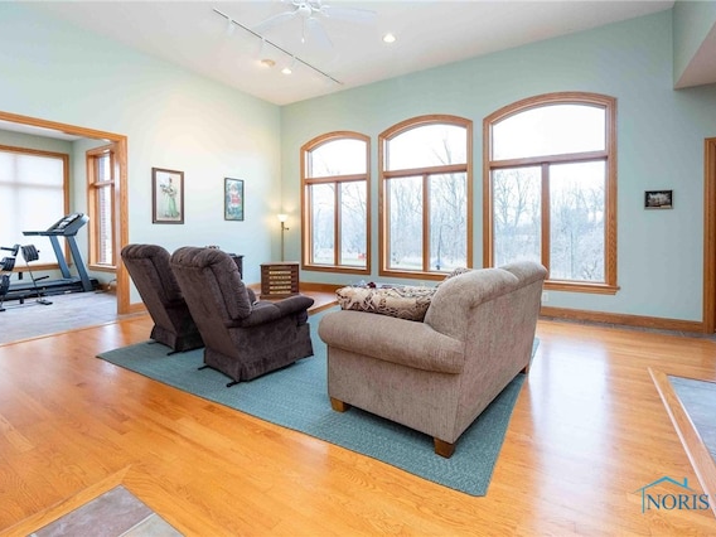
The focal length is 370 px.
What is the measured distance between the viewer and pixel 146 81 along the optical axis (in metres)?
5.44

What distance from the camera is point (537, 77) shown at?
4.92 metres

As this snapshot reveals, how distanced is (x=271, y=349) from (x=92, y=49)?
4.74m

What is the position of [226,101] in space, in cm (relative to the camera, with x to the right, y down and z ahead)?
(-228, -291, 654)

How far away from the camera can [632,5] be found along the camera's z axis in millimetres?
4032

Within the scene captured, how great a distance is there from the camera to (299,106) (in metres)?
7.34

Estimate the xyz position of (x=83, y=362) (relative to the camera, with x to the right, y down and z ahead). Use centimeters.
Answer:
(-250, 86, 348)

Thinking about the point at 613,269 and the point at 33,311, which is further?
the point at 33,311

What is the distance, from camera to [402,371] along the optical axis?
201cm

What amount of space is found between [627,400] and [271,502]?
7.97 feet

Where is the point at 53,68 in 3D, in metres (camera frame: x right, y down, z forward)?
(-3.62, -2.38, 4.56)

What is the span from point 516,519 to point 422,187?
16.9 ft

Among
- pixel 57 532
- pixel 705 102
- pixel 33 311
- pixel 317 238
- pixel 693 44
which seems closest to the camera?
pixel 57 532

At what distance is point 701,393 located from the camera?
256 centimetres

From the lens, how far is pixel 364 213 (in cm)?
673

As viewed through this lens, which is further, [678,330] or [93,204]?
[93,204]

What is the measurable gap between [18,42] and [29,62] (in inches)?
8.0

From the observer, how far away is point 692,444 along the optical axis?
1.96 metres

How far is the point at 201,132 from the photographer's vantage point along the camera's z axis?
20.3ft

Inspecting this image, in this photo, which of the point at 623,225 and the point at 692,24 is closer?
the point at 692,24

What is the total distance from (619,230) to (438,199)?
2513 millimetres

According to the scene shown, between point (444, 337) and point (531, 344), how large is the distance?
5.12 feet

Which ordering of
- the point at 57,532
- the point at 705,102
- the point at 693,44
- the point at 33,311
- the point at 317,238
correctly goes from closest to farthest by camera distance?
1. the point at 57,532
2. the point at 693,44
3. the point at 705,102
4. the point at 33,311
5. the point at 317,238
